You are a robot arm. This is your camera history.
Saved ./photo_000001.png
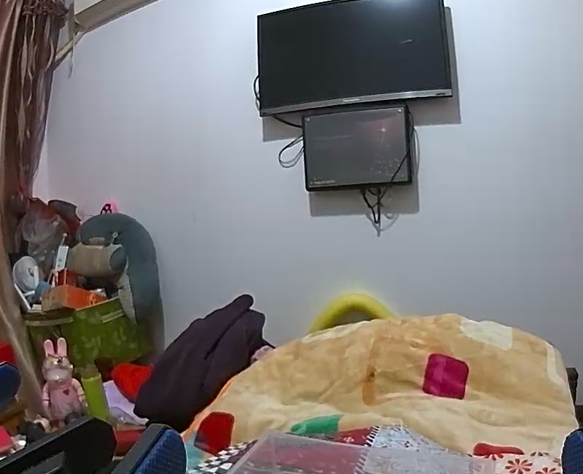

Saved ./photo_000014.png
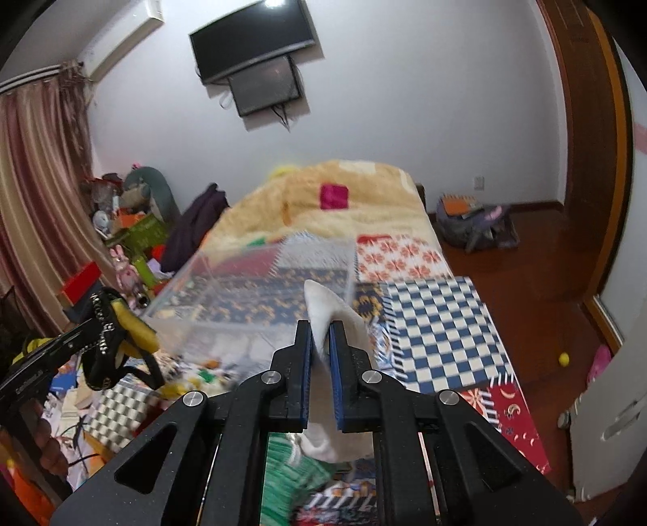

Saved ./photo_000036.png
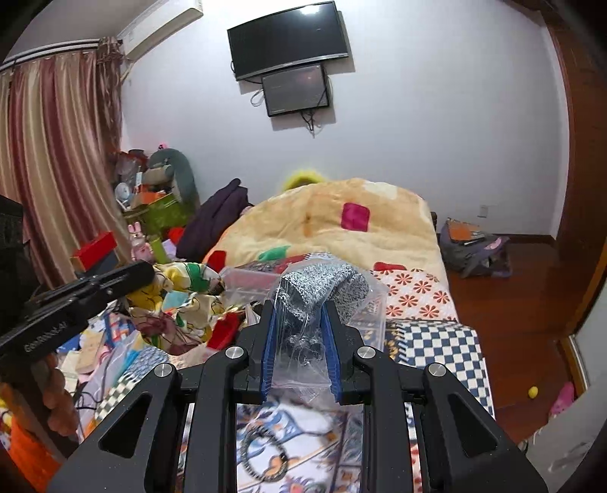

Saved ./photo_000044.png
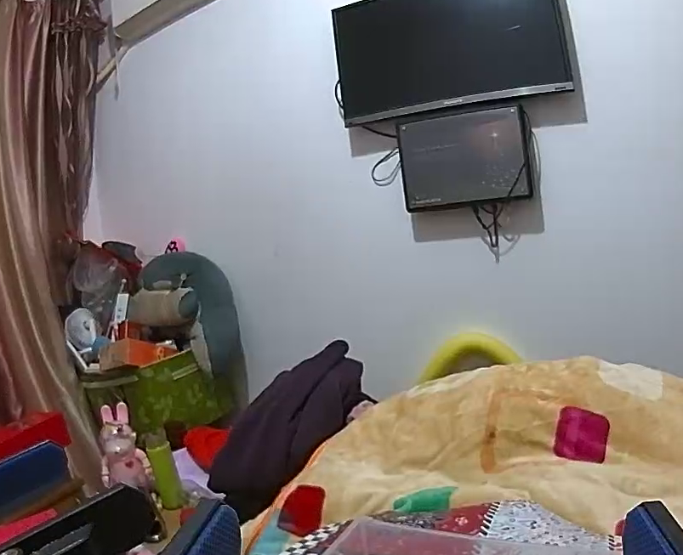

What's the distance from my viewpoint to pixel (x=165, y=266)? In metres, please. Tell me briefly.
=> The camera is 2.08 m from pixel (x=165, y=266).
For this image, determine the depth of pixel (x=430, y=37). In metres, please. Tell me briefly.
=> Somewhere near 1.52 m.
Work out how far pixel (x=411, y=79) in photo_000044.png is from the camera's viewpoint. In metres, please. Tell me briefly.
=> Looks like 1.57 m.
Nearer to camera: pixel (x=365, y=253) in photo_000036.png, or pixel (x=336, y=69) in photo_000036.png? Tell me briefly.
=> Pixel (x=365, y=253) in photo_000036.png, I think.
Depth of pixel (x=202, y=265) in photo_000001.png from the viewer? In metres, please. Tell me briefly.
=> It's roughly 1.98 m from the lens.
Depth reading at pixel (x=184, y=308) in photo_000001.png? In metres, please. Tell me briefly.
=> The camera is 2.03 m from pixel (x=184, y=308) in photo_000001.png.
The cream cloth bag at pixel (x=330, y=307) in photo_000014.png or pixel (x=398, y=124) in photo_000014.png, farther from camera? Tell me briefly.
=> Probably pixel (x=398, y=124) in photo_000014.png.
